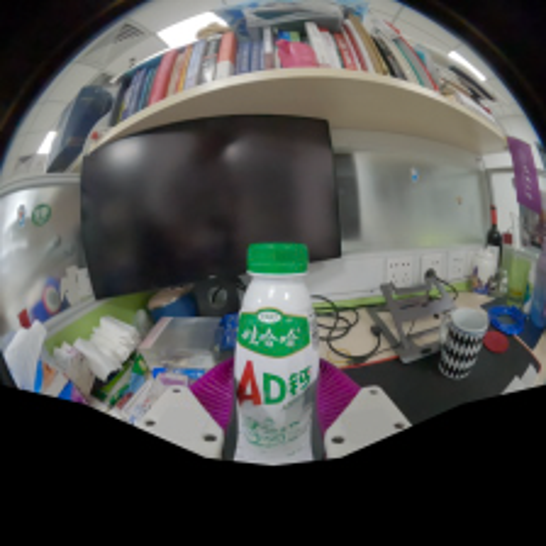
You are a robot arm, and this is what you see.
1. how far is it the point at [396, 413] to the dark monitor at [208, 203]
39.3 cm
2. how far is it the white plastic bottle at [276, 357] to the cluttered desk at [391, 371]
30.1 cm
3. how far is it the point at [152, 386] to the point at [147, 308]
30.5 cm
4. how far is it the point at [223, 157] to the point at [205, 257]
19.3 cm
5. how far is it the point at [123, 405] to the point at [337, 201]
57.5 cm
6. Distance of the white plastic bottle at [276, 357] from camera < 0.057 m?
nope
